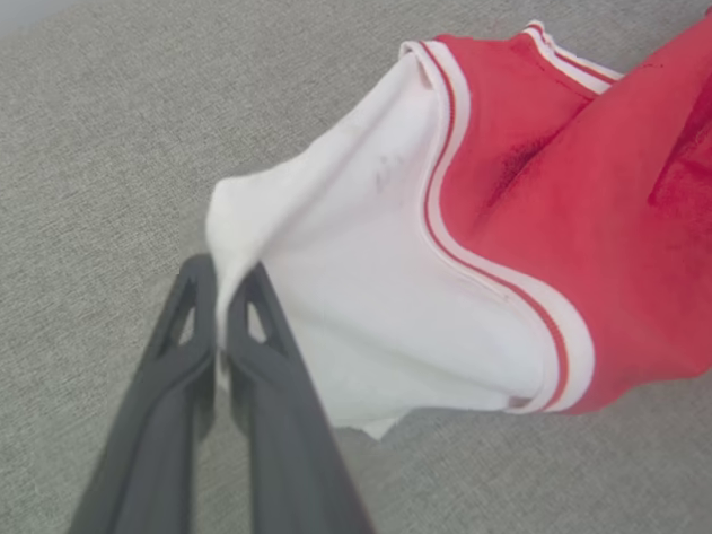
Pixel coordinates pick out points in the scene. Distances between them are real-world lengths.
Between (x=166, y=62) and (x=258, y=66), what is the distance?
0.166 feet

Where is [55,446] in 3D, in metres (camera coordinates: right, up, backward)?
(-0.109, -0.066, -0.188)

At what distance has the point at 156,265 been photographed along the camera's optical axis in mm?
222

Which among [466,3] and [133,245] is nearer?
[133,245]

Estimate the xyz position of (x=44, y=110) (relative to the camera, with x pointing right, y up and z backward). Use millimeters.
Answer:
(-159, 81, -256)

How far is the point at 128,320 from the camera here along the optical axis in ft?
0.692

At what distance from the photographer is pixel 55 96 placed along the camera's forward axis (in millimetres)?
261

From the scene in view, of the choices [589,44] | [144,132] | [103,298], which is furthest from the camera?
[589,44]

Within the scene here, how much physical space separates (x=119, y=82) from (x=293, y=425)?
10.13 inches

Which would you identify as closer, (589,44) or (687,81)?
(687,81)

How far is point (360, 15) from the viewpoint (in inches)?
11.91

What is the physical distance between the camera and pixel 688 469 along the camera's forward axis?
0.746 feet

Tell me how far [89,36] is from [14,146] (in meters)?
0.086

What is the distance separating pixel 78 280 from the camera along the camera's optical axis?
21.5 centimetres

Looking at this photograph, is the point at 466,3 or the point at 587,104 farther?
the point at 466,3

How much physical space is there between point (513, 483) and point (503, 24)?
230 millimetres

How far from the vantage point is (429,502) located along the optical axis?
0.670 feet

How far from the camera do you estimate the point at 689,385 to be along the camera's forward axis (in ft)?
0.785

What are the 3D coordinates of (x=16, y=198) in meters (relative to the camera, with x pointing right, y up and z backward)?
(-0.155, 0.031, -0.229)

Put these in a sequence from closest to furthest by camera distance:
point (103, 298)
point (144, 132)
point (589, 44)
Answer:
point (103, 298) < point (144, 132) < point (589, 44)

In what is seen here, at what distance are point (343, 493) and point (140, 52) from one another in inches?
11.18

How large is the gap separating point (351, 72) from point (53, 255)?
171 mm

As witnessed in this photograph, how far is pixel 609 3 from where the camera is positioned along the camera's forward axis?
0.325 m
